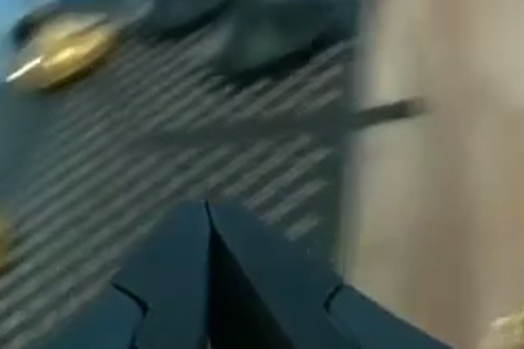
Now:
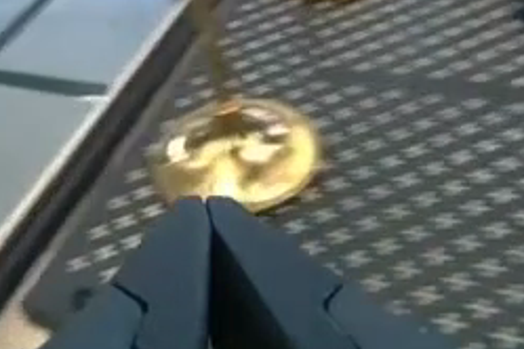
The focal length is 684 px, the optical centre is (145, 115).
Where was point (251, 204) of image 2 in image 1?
out of view
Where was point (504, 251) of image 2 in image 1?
hidden
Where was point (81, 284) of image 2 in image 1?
out of view
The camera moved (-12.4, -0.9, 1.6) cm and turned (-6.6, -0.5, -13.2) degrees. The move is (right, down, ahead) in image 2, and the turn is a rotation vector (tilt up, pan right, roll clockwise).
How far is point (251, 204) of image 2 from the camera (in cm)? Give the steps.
Same point in image 1: out of view, so can't triangulate
Depth by eye ≈ 25.0 cm
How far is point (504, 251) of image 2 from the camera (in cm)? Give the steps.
Same point in image 1: hidden, so can't triangulate
Depth by eye ≈ 21.3 cm
